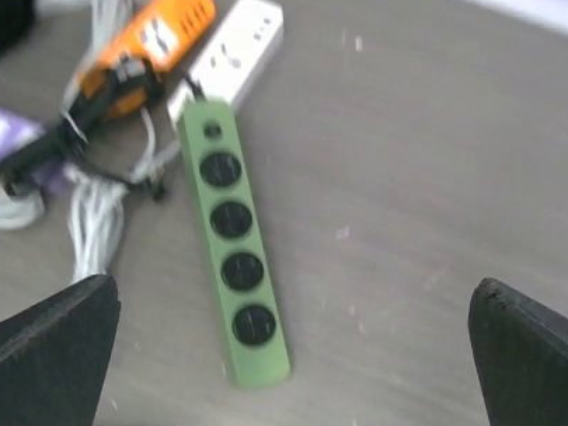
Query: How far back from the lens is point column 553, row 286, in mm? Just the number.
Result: 547
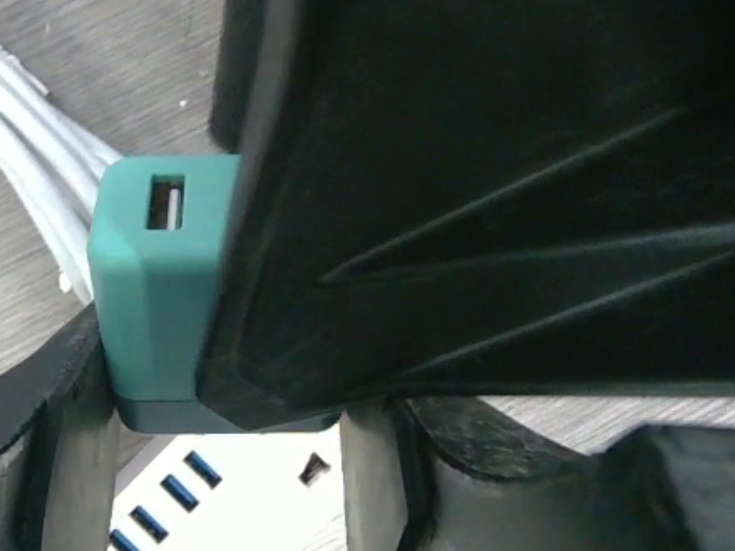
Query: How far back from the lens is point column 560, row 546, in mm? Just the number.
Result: 51
